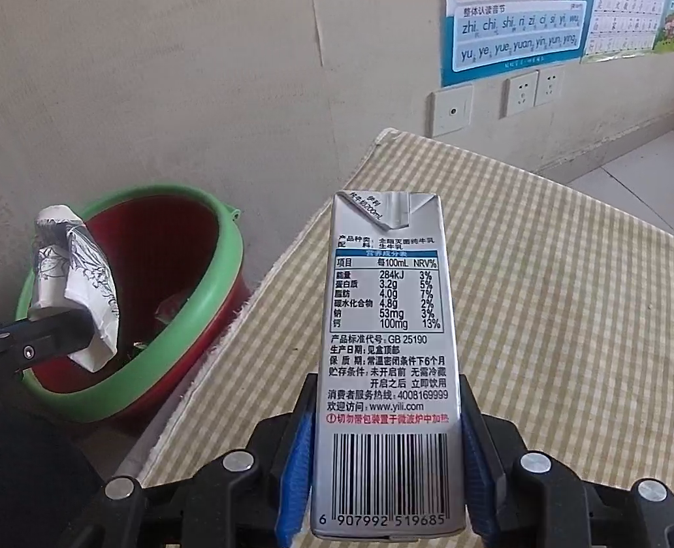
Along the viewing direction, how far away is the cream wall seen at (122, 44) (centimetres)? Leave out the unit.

34.1

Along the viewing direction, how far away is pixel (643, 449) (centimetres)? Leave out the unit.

18.7

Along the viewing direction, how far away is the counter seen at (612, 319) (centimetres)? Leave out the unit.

24.9

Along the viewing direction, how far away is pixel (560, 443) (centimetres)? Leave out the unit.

20.5

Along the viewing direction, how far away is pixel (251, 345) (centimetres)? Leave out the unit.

28.3

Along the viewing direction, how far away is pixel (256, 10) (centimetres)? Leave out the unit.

38.5

